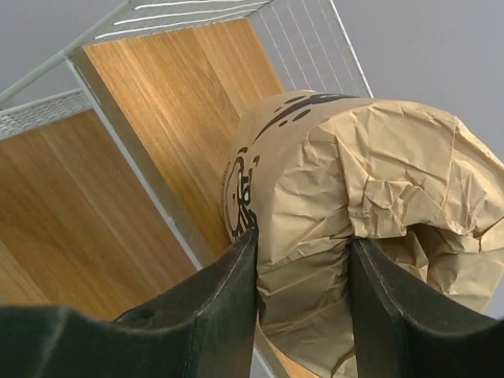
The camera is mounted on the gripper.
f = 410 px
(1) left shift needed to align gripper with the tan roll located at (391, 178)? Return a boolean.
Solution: false
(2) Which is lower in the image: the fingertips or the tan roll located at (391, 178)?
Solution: the fingertips
